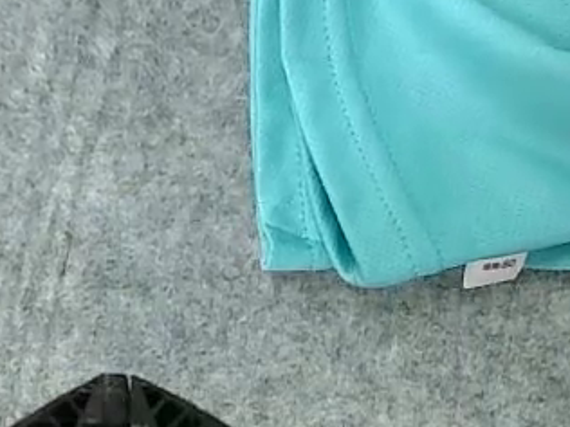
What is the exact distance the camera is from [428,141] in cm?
21.7

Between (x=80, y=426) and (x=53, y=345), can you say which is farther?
(x=53, y=345)

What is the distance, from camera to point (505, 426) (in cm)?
23.3

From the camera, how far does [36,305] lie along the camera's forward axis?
0.220m

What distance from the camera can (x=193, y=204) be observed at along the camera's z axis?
0.220 meters

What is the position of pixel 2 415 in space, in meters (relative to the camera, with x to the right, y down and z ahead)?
(-0.080, 0.058, 0.223)

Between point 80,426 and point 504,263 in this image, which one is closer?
point 80,426

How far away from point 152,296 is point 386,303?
0.064m

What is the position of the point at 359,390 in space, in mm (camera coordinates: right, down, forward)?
(21, 49, 229)

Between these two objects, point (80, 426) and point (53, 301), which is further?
point (53, 301)

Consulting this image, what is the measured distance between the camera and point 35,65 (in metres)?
0.212

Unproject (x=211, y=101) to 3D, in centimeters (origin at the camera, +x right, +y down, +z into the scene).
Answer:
(-1.9, -2.9, 21.7)

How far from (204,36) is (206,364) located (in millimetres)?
89

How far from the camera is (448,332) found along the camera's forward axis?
229mm

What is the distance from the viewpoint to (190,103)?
0.216 metres

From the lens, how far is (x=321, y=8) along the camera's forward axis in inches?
8.31

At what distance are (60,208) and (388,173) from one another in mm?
87

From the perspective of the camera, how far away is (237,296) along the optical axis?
0.224m

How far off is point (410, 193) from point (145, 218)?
0.069m

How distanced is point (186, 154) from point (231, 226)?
0.075ft

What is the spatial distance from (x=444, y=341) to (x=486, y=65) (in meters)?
0.073
